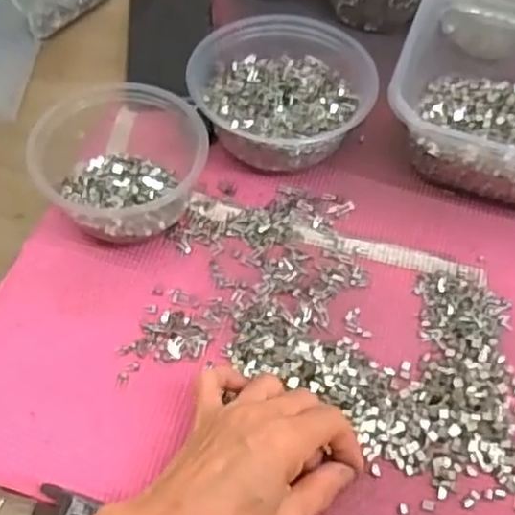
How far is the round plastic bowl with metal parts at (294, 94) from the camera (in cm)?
51.8
